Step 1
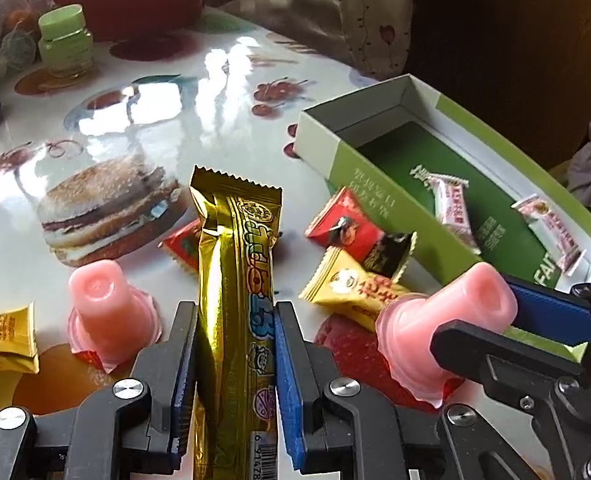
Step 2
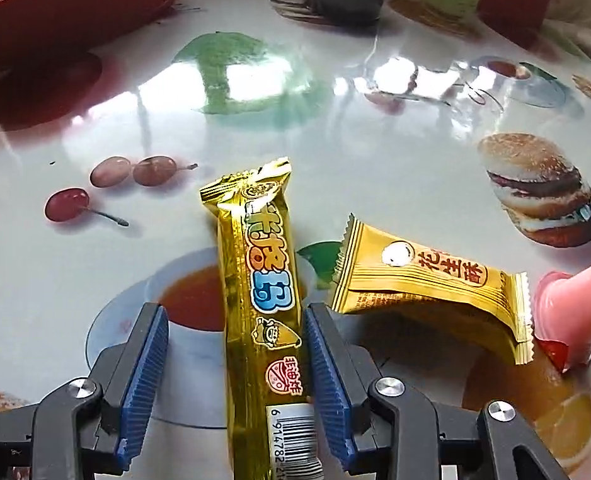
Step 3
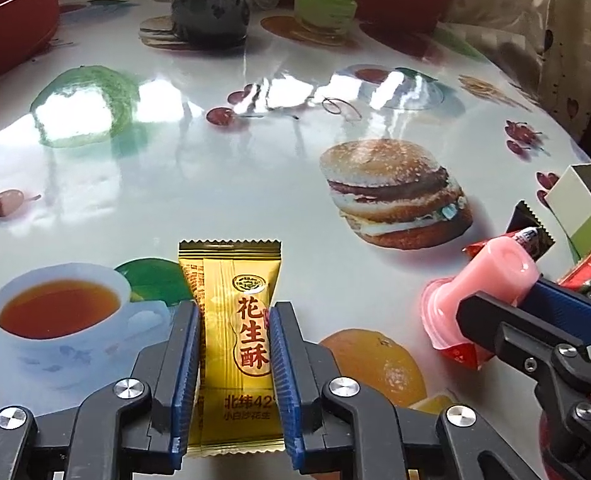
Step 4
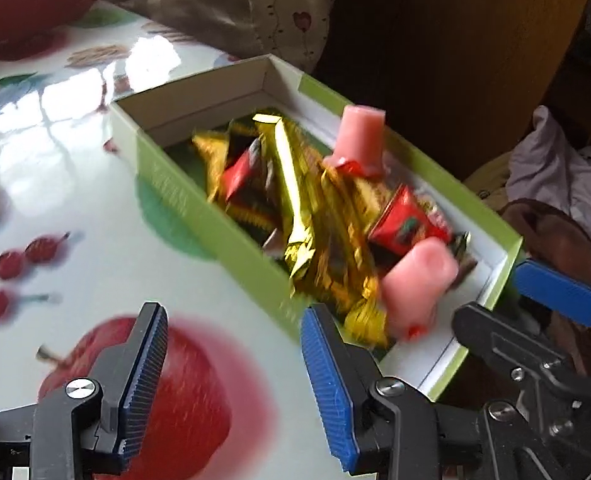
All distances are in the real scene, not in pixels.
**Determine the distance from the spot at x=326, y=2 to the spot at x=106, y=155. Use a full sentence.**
The direct distance between the spot at x=326, y=2 and the spot at x=106, y=155 works out to 58.9 cm.

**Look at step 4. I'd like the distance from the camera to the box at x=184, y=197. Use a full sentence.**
Seen from the camera, the box at x=184, y=197 lies at a depth of 19.2 cm.

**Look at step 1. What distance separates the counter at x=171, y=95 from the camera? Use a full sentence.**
Seen from the camera, the counter at x=171, y=95 lies at a depth of 30.6 cm.

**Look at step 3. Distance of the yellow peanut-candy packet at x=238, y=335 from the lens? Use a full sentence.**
The depth of the yellow peanut-candy packet at x=238, y=335 is 11.9 cm.

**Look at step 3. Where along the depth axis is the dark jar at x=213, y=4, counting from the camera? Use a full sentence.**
Measured from the camera, the dark jar at x=213, y=4 is 25.2 cm away.

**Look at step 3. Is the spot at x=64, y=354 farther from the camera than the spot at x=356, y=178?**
No

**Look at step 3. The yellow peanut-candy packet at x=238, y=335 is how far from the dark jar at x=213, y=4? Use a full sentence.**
A straight line from the dark jar at x=213, y=4 to the yellow peanut-candy packet at x=238, y=335 would be 25.2 cm long.

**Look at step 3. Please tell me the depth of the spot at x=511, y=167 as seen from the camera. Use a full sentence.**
The photo places the spot at x=511, y=167 at a depth of 26.6 cm.

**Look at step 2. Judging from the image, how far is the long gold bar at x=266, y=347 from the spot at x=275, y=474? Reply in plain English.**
Straight-line distance, the long gold bar at x=266, y=347 to the spot at x=275, y=474: 3.6 cm.

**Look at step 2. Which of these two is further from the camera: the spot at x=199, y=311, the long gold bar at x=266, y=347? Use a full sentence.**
Of the spot at x=199, y=311 and the long gold bar at x=266, y=347, the more remote from the camera is the spot at x=199, y=311.

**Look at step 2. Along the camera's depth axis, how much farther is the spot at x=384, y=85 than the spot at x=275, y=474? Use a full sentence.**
Along the optical axis, the spot at x=384, y=85 is offset behind the spot at x=275, y=474 by 12.7 cm.

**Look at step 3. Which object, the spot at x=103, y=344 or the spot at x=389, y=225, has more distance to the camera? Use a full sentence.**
Comparing the spot at x=103, y=344 with the spot at x=389, y=225, the object at greater depth is the spot at x=389, y=225.

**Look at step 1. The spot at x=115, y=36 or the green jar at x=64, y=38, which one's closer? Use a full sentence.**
Of the spot at x=115, y=36 and the green jar at x=64, y=38, the one nearer the lens is the green jar at x=64, y=38.

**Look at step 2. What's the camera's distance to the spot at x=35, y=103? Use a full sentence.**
As far as I can tell, the spot at x=35, y=103 is 17.4 cm from the camera.

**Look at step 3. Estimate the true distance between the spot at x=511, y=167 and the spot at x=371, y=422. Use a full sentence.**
The spot at x=511, y=167 and the spot at x=371, y=422 are 26.4 cm apart.

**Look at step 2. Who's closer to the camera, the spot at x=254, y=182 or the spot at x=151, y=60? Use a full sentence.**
In the depth comparison of the spot at x=254, y=182 and the spot at x=151, y=60, the closer one is the spot at x=254, y=182.

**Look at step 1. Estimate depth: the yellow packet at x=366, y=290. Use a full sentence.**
As far as I can tell, the yellow packet at x=366, y=290 is 19.3 cm from the camera.

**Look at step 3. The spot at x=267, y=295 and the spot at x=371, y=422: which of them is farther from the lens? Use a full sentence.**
Of the spot at x=267, y=295 and the spot at x=371, y=422, the camera is farther from the spot at x=267, y=295.

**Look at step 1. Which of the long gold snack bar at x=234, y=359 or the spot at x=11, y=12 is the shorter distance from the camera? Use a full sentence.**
Between the long gold snack bar at x=234, y=359 and the spot at x=11, y=12, the one that comes first in depth is the long gold snack bar at x=234, y=359.

